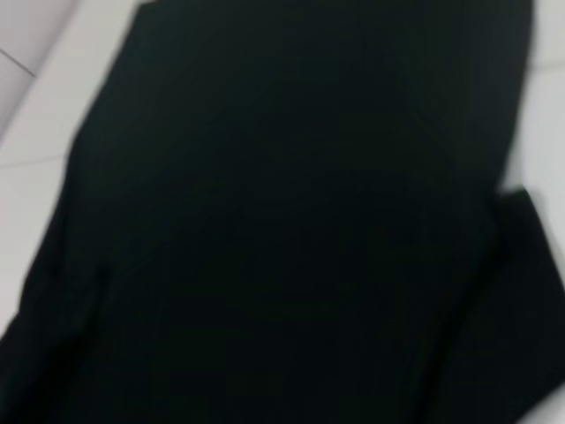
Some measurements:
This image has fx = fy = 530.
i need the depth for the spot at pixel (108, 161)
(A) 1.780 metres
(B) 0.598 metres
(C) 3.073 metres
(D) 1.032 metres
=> B
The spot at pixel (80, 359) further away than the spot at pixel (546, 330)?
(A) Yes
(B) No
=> A
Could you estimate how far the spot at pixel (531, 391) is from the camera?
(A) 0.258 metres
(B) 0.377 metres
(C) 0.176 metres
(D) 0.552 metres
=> A
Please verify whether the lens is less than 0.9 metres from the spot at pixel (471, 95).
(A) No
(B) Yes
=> B
